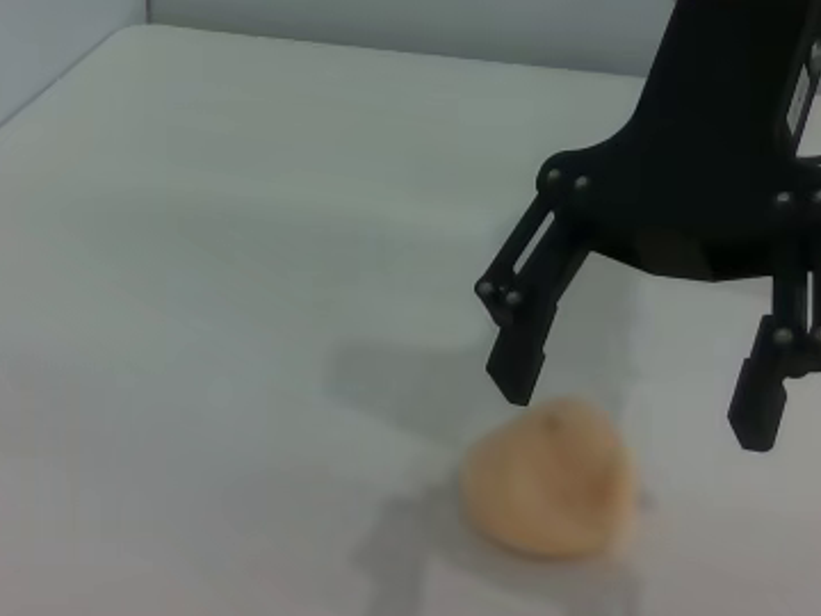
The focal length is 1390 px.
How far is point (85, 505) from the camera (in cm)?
50.9
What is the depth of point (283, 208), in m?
0.731
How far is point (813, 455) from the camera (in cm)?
55.2
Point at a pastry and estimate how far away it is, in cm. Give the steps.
Pixel: (550, 482)
Endpoints: (459, 479), (637, 479)
Apparent size = 637 - 459 = 178 px
Physical size ≈ 6.4 cm
Distance = focal length × physical size / apparent size = 1390 × 6.4 / 178 = 50.0 cm
